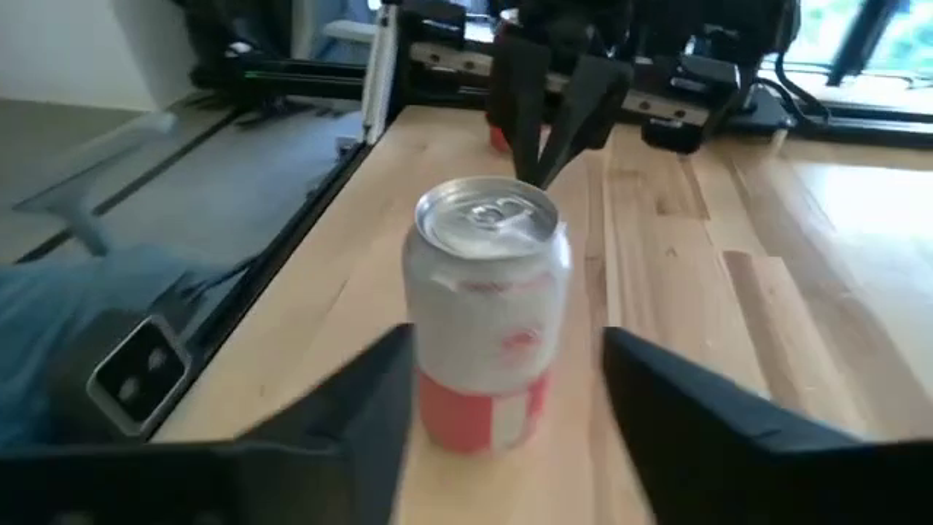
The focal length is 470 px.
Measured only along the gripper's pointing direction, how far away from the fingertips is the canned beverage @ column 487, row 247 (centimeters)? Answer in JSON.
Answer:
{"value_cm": 5}
